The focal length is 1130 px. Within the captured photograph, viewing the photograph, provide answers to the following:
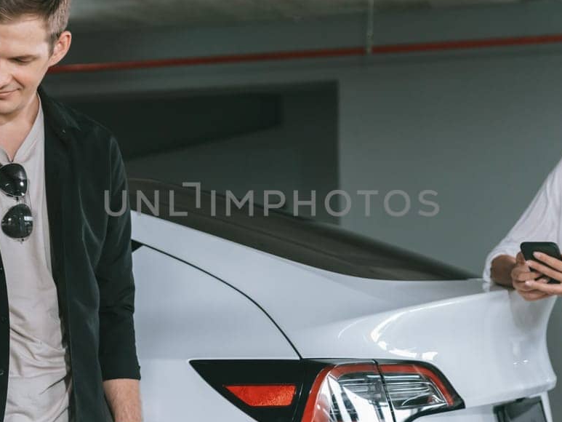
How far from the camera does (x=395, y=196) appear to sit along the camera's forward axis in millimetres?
8212

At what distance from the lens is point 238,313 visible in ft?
6.55

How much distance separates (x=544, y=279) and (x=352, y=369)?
18.9 inches

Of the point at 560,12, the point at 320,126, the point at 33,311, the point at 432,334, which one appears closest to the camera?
the point at 33,311

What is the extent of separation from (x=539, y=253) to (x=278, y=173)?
8.64 meters

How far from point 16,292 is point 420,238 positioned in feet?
21.8

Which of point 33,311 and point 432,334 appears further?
point 432,334

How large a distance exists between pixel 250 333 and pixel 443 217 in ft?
20.4

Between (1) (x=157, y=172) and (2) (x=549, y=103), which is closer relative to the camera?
(2) (x=549, y=103)

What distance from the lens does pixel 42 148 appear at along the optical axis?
1.75 metres

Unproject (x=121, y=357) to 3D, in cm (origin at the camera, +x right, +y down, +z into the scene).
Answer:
(-26, 23, 180)

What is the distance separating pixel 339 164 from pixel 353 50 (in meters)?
0.90

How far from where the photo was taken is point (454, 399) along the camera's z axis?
1986mm

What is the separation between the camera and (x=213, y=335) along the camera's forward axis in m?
1.98

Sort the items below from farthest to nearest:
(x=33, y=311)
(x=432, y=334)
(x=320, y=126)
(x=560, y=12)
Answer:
(x=320, y=126)
(x=560, y=12)
(x=432, y=334)
(x=33, y=311)

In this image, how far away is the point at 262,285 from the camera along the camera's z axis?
2.02 metres

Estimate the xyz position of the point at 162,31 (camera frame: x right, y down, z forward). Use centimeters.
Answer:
(-93, -140, 881)

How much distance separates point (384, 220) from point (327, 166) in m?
2.26

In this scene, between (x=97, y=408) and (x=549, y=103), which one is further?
(x=549, y=103)

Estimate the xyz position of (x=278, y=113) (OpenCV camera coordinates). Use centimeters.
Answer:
(-3, -95, 1094)

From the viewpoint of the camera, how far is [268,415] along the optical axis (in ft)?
6.17

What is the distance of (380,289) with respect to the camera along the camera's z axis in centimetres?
209

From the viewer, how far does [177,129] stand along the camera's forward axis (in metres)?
11.5
